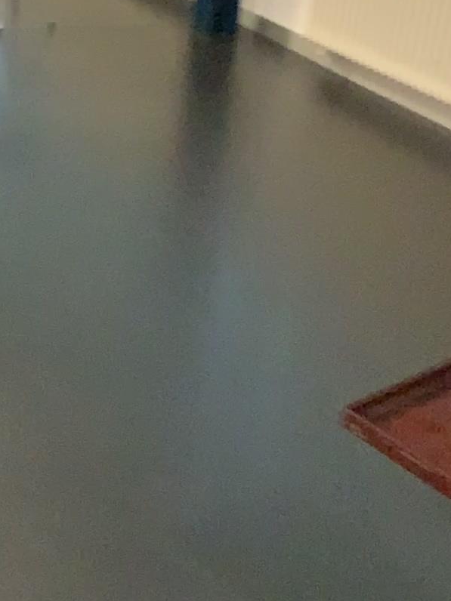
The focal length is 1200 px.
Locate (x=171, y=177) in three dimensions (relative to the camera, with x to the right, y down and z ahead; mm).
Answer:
(-169, -387, 3792)

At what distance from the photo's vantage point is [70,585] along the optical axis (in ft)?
6.59

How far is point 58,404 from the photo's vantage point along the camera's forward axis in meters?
2.52

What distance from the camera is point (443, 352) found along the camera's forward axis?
293cm

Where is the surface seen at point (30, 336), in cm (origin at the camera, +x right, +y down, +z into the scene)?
(-45, 8, 277)

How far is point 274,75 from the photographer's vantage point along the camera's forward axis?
4940mm

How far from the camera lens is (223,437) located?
2477 mm

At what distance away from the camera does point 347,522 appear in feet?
7.47

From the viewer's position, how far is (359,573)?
2143 mm

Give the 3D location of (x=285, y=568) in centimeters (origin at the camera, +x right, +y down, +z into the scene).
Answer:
(10, 47, 213)

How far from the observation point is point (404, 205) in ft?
12.5

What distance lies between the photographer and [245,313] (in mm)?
2990
